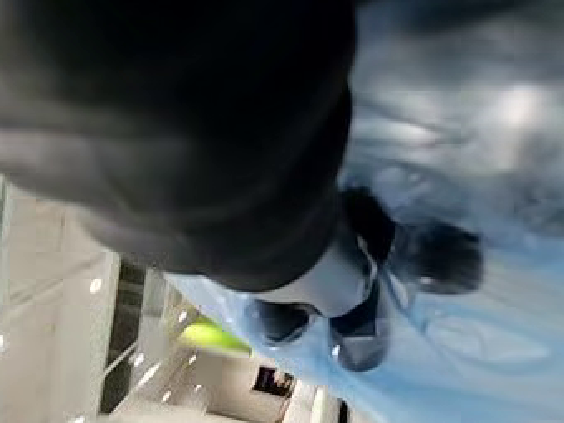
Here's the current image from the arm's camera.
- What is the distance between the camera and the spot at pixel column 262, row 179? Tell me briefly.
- The spot at pixel column 262, row 179 sits about 5.4 cm away.
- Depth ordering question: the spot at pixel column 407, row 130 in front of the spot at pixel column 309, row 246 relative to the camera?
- no
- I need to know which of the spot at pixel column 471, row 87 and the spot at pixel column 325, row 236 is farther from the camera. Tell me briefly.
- The spot at pixel column 471, row 87 is further.
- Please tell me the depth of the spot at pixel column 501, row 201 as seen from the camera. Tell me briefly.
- Looks like 10.2 cm.
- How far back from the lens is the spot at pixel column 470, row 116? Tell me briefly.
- Somewhere near 9.7 cm.
